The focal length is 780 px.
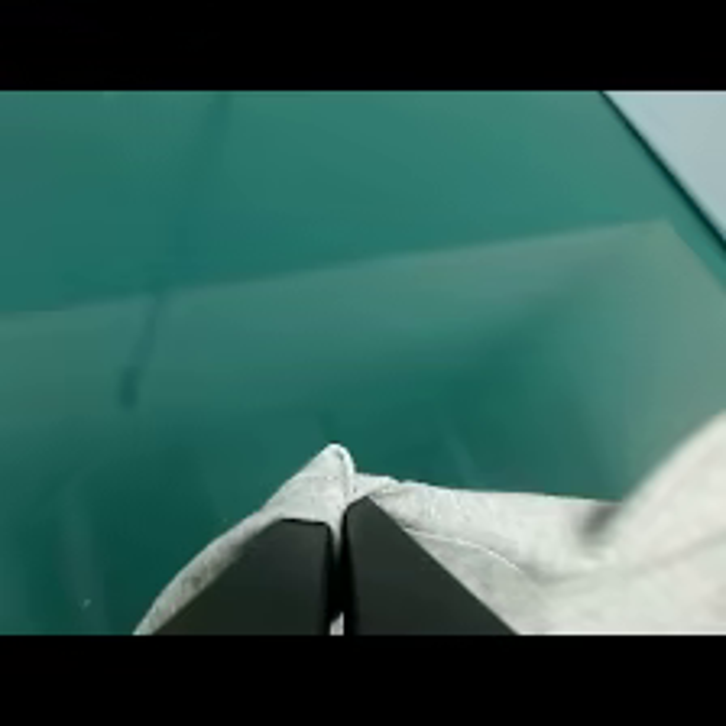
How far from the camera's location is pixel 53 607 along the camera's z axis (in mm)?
539

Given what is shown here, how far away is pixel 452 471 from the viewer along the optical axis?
71.1 centimetres

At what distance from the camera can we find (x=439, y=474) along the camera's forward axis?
704 mm

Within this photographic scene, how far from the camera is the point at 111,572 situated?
56.4cm

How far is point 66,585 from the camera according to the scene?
1.801 ft

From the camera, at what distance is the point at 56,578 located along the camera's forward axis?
21.64 inches

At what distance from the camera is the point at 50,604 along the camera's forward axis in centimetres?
53.9
